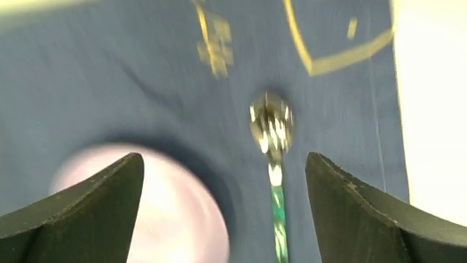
Prompt: If one sentence says the cloth at <119, 67> is not left of centre and another says the cloth at <119, 67> is not right of centre, which sentence is wrong, the first or the second?
[a] the second
[b] the first
Response: b

Prompt: Does a rightward nudge carry the cloth at <119, 67> toward the centre or away from the centre of the image?
[a] toward the centre
[b] away from the centre
Response: a

